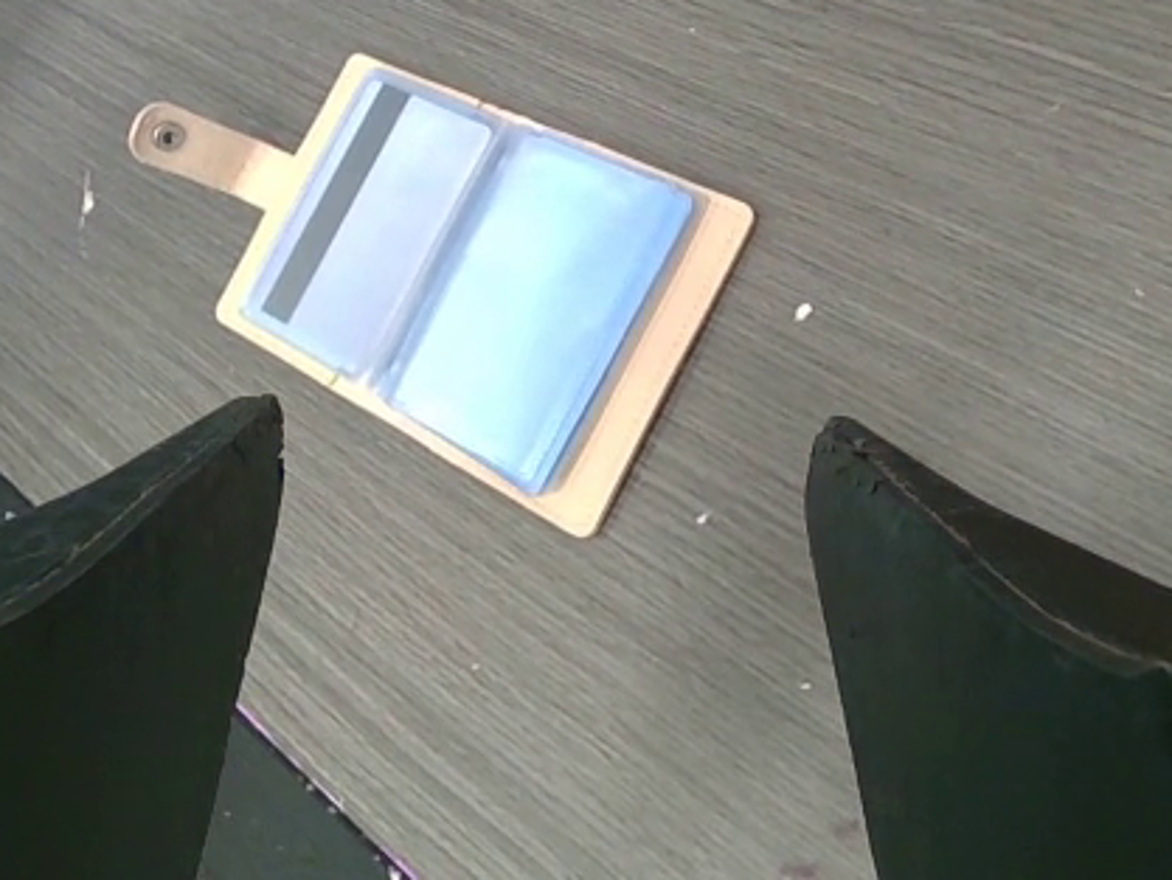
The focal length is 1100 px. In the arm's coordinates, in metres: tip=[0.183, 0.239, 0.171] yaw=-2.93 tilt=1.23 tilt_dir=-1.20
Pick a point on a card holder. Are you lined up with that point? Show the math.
Card holder: at (501, 293)
Going straight down, the gripper lands at: (796, 547)
Offset right in the picture ≈ -0.079 m
Offset up in the picture ≈ 0.075 m
Picture right, in the arm's axes = (cos(yaw), sin(yaw)) = (cos(-2.93), sin(-2.93)) = (-0.978, -0.210)
Picture up, in the arm's axes = (-sin(yaw), cos(yaw)) = (0.210, -0.978)
Move = offset right * picture right + offset up * picture up = -0.079 * (-0.978, -0.210) + 0.075 * (0.210, -0.978) = (0.093, -0.057) m
New position = tip + move = (0.183, 0.239) + (0.093, -0.057) = (0.276, 0.182) m
Distance to move = sqrt(0.093^2 + (-0.057)^2) = 0.109 m
Lined up (within 0.02 m)? 0.109 >= 0.02, so no
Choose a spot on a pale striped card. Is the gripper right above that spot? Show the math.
Pale striped card: at (372, 223)
Going straight down, the gripper lands at: (796, 547)
Offset right in the picture ≈ -0.126 m
Offset up in the picture ≈ 0.106 m
Picture right, in the arm's axes = (cos(yaw), sin(yaw)) = (cos(-2.93), sin(-2.93)) = (-0.978, -0.210)
Picture up, in the arm's axes = (-sin(yaw), cos(yaw)) = (0.210, -0.978)
Move = offset right * picture right + offset up * picture up = -0.126 * (-0.978, -0.210) + 0.106 * (0.210, -0.978) = (0.145, -0.077) m
New position = tip + move = (0.183, 0.239) + (0.145, -0.077) = (0.328, 0.162) m
Distance to move = sqrt(0.145^2 + (-0.077)^2) = 0.164 m
Lined up (within 0.02 m)? 0.164 >= 0.02, so no
